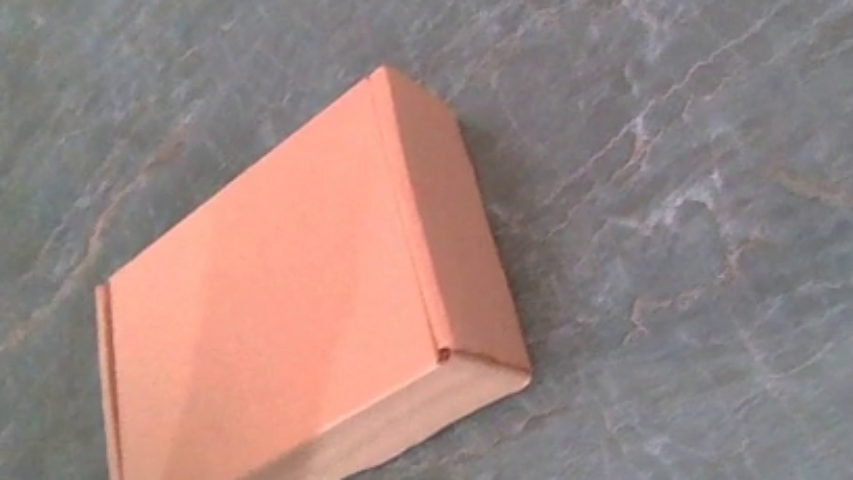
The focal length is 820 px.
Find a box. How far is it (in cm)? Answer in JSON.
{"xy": [295, 341], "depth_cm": 24.7}
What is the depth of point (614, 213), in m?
0.25
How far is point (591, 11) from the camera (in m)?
0.27
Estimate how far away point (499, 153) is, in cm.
27.6
